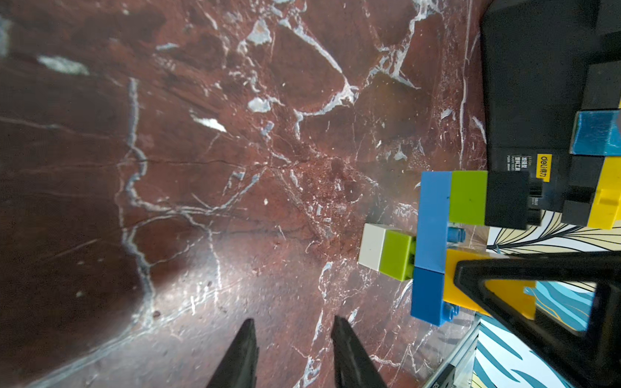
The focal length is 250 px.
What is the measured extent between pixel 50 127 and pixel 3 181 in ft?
0.062

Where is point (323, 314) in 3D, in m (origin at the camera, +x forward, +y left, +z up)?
(0.187, -0.009, -0.084)

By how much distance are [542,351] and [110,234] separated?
199 mm

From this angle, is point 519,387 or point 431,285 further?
point 519,387

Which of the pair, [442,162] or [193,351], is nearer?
[193,351]

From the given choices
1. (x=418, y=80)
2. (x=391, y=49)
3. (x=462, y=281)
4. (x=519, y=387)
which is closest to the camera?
(x=462, y=281)

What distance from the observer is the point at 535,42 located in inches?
12.57

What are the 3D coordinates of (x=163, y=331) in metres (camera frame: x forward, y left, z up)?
(0.106, 0.065, -0.057)

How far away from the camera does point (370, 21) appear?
17.8cm

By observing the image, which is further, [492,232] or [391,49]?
[492,232]

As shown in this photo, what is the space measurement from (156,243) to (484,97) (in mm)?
477

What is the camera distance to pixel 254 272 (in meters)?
0.136

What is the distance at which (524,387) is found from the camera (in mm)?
591

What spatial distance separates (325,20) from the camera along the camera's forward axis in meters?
0.147

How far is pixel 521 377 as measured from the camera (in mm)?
594

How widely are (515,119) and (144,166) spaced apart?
490mm

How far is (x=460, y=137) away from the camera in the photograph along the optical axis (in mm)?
351

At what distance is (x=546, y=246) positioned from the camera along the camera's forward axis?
1.831 ft

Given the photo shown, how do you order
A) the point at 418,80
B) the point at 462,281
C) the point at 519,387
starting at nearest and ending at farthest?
1. the point at 462,281
2. the point at 418,80
3. the point at 519,387

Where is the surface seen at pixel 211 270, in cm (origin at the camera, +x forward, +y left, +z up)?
(11.8, 4.9, -3.5)

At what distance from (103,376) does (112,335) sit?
1.5 cm

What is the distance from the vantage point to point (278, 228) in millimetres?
145

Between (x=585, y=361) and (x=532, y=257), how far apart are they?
0.045 meters
